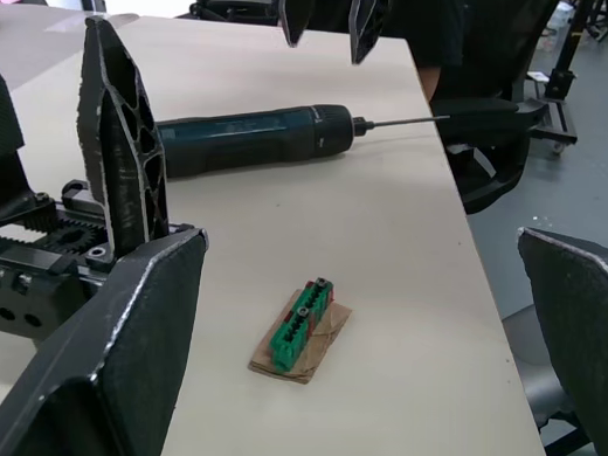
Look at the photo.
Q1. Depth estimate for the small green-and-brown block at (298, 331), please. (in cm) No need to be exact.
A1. roughly 20 cm

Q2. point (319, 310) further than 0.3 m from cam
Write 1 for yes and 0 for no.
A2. 0

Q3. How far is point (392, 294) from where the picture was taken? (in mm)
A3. roughly 241 mm

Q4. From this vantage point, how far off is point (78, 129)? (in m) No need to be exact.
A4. roughly 0.13 m

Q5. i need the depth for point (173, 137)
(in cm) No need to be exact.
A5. roughly 31 cm

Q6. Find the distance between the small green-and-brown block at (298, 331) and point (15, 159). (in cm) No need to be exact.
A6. roughly 13 cm

